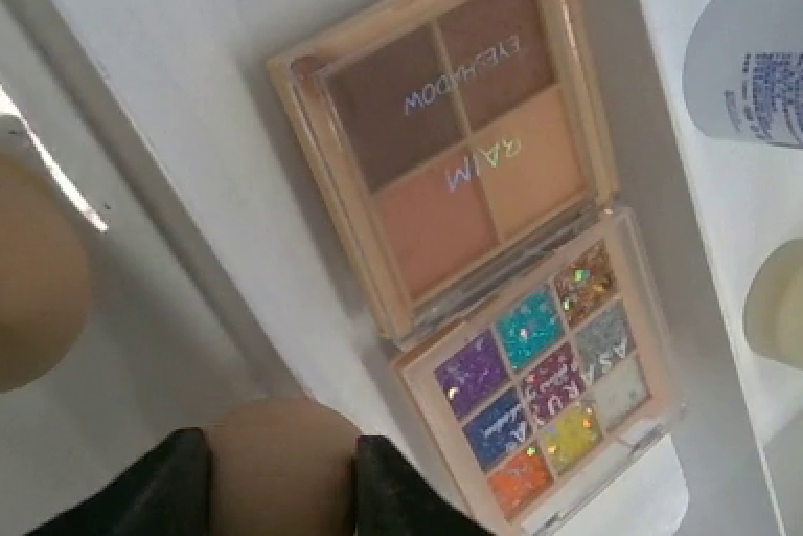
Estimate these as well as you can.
The peach sponge lies roughly 1.8 centimetres from the fingertips.
